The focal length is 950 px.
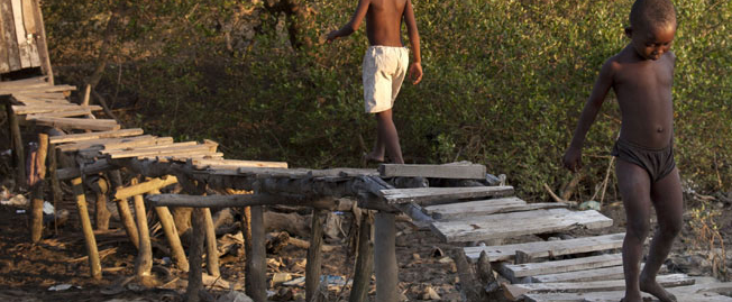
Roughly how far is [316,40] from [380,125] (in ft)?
14.4

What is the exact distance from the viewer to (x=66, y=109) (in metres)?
10.7

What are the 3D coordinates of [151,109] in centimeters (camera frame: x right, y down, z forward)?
(-346, -68, 1551)

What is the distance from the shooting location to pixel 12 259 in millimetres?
10949

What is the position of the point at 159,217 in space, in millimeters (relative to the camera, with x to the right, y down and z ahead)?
(-1999, 641, 9404)

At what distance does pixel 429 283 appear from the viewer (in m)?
9.25

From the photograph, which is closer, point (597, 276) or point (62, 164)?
point (597, 276)

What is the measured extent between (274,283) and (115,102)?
23.2 feet

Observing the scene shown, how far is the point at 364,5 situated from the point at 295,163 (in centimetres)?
546

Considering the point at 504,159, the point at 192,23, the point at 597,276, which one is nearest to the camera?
the point at 597,276

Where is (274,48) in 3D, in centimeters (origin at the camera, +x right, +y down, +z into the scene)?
(-117, -131, 1223)

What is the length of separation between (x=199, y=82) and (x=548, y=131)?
620cm

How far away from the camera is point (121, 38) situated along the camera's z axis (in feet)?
42.8

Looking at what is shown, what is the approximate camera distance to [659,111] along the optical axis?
452 cm

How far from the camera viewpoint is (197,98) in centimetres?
1369

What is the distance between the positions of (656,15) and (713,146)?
266 inches

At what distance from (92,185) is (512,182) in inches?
212

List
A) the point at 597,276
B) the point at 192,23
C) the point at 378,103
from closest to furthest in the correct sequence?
1. the point at 597,276
2. the point at 378,103
3. the point at 192,23

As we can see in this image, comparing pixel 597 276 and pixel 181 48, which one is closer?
pixel 597 276

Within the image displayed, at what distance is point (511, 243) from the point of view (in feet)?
18.2

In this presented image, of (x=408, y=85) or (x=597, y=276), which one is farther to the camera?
(x=408, y=85)

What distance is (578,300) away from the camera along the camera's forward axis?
15.8ft

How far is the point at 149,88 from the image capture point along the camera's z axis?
1385cm
